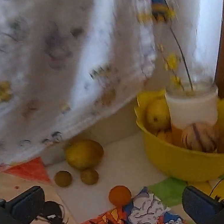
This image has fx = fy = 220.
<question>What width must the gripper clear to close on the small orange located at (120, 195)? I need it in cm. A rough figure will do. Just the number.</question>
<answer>3</answer>
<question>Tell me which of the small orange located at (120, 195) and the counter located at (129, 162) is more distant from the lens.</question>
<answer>counter</answer>
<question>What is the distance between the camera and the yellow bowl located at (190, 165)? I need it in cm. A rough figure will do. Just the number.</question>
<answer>30</answer>
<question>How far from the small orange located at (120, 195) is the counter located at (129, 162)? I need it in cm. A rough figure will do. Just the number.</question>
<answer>9</answer>
